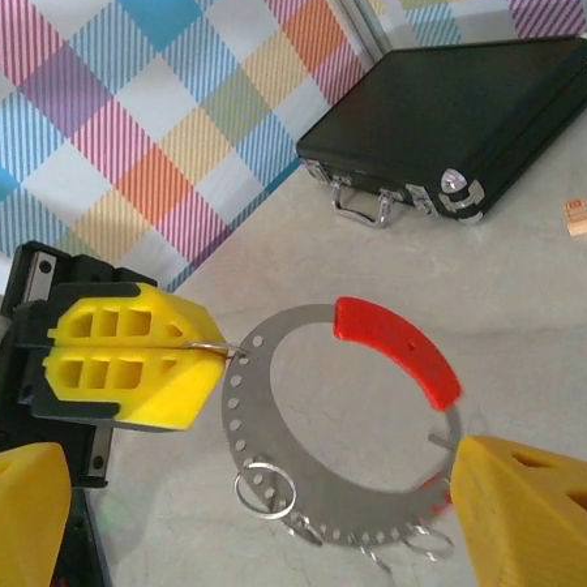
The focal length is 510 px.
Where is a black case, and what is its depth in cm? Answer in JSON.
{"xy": [441, 127], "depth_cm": 50.9}
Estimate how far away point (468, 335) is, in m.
0.414
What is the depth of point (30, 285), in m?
0.220
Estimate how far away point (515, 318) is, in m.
0.399
